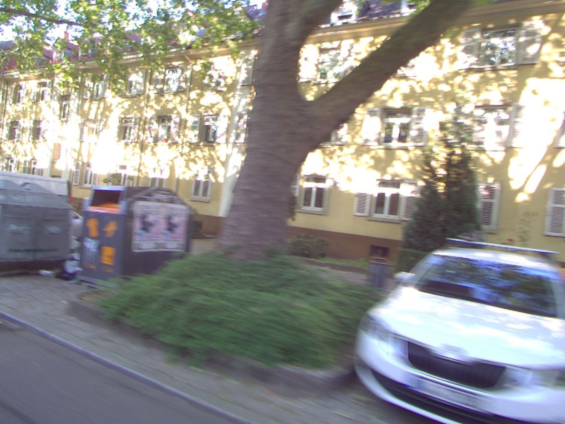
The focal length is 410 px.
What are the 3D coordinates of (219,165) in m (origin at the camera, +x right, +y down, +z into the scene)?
(-3.36, -2.37, 21.79)

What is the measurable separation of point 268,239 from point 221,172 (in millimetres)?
16141

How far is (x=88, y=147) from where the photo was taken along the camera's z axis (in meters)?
27.7

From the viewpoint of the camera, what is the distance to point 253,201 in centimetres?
605

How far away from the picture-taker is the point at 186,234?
7797mm

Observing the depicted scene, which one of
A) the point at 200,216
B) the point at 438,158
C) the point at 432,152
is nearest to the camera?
the point at 432,152

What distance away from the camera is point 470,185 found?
13.2 m

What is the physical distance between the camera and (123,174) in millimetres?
25974

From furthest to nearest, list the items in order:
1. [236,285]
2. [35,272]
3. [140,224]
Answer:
[35,272] > [140,224] > [236,285]

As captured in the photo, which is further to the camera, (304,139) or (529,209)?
(529,209)

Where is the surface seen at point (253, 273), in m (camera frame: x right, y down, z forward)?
(-0.41, 0.83, 5.74)

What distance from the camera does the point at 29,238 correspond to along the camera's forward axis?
284 inches

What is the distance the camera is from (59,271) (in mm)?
8156

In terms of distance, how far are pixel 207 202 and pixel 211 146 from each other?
291 centimetres

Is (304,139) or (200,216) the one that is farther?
(200,216)

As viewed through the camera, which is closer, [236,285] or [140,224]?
[236,285]

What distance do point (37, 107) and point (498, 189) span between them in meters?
31.9

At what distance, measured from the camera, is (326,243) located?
55.7 feet

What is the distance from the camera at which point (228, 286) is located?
5.30 metres

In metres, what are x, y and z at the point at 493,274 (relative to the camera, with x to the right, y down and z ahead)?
(2.26, 0.65, 4.44)

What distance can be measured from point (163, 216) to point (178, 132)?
1719 cm

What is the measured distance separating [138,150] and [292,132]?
21.1 metres

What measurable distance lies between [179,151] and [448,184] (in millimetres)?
15287
